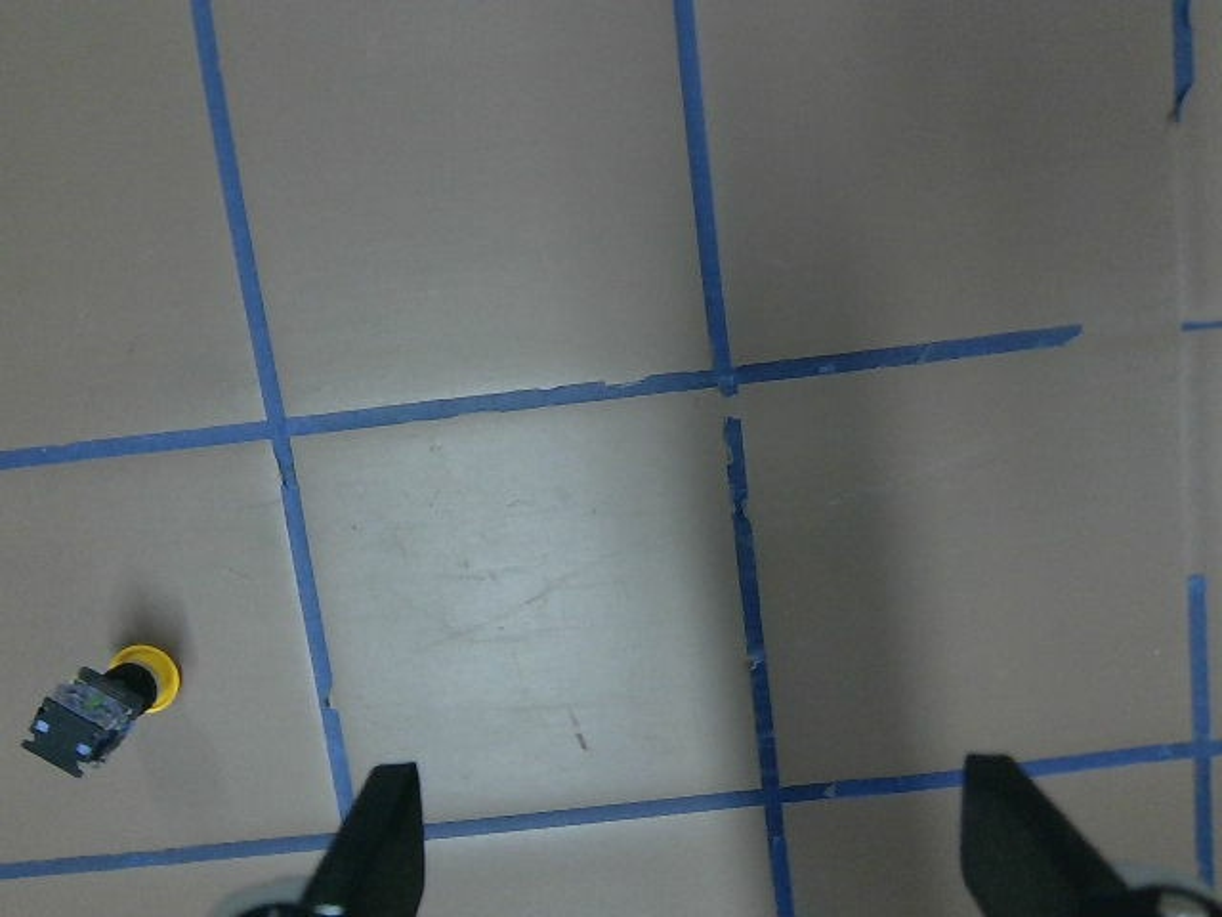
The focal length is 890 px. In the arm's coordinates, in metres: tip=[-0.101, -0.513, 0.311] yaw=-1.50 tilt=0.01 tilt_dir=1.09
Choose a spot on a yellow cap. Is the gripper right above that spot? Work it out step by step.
Yellow cap: at (163, 669)
Going straight down, the gripper lands at: (651, 506)
Error right in the image ≈ -0.270 m
Error up in the image ≈ -0.085 m
Image right, in the arm's axes = (cos(yaw), sin(yaw)) = (cos(-1.50), sin(-1.50)) = (0.071, -0.997)
Image up, in the arm's axes = (-sin(yaw), cos(yaw)) = (0.997, 0.071)
Move = error right · image right + error up · image up = -0.270 · (0.071, -0.997) + (-0.085) · (0.997, 0.071) = (-0.104, 0.263) m
Goal = tip + move = (-0.101, -0.513) + (-0.104, 0.263) = (-0.205, -0.250) m
Length of the move = √((-0.104)² + 0.263²) = 0.283 m
Lined up (within 0.02 m)? 0.283 ≥ 0.02, so no
